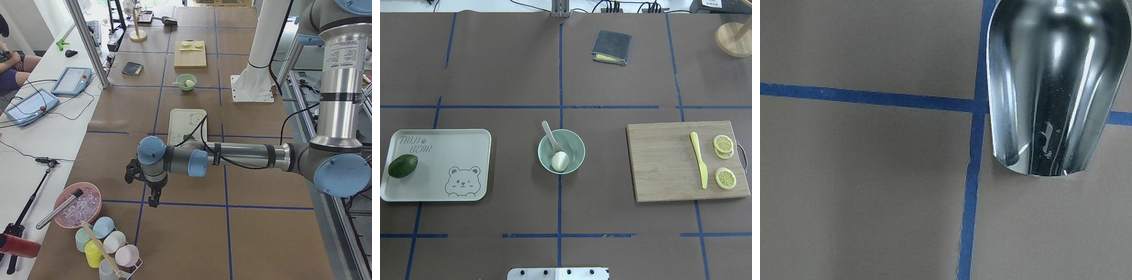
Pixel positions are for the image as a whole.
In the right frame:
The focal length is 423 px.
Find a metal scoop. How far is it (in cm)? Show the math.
Pixel: (1058, 63)
Edges: (986, 51), (1128, 51)
Size in the image = 1128 - 986 = 142 px
True size ≈ 9.6 cm
Depth = focal length × true size / size in the image = 423 × 9.6 / 142 = 28.6 cm
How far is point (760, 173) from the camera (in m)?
0.343
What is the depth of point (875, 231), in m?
0.338
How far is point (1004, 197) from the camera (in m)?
0.331
